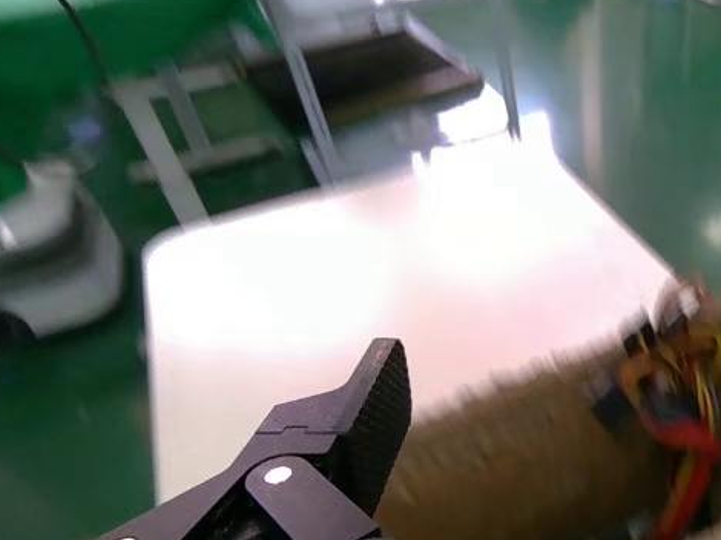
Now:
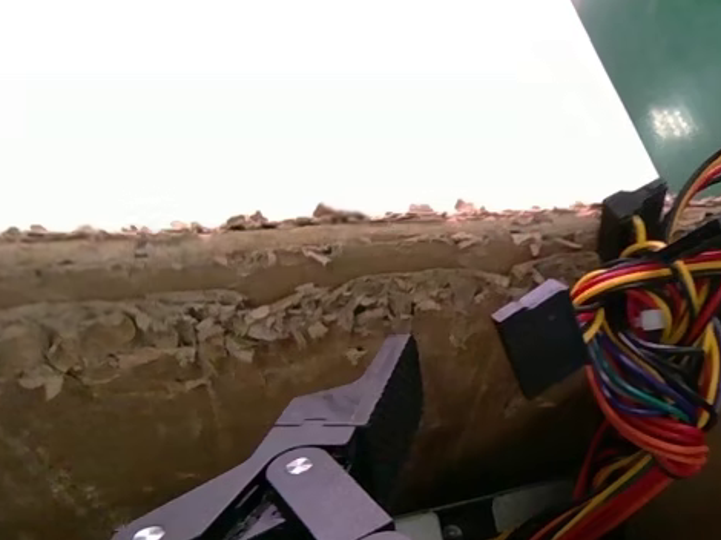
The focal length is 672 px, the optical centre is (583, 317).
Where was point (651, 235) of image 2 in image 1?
[648, 341]
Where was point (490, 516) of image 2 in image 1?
[631, 534]
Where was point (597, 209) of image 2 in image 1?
[618, 335]
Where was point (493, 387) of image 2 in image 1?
[604, 450]
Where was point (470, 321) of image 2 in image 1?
[578, 413]
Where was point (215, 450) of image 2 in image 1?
[471, 523]
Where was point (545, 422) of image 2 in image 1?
[645, 467]
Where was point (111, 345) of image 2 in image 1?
[424, 468]
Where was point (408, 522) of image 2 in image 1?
out of view
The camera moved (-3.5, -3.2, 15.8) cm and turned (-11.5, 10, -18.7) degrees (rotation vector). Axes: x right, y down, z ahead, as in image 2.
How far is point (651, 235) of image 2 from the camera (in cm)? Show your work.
In image 1: (648, 341)
Lens distortion: small
Corrected for the turn = (648, 341) rotated by (11.5, -10, 18.7) degrees = (543, 208)
Shift in x = 543 - 651 = -108 px
Pixels from centre = 543 - 583 = -40 px
Depth = (focal length * move right - pixels from centre * move ahead) / shift = (672 * (-3.5) - (-40) * 15.8) / (-108) = (-2352 - (-632)) / (-108) = -1720 / (-108) = 15.9 cm
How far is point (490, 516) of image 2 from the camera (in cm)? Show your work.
In image 1: (631, 534)
Lens distortion: small
Corrected for the turn = (631, 534) rotated by (11.5, -10, 18.7) degrees = (467, 381)
Shift in y = 381 - 516 = -135 px
Pixels from centre = 381 - 317 = 64 px
Depth = (focal length * move down - pixels from centre * move ahead) / shift = (672 * (-3.2) - 64 * 15.8) / (-135) = (-2150.4 - 1011.2) / (-135) = -3161.6 / (-135) = 23.4 cm
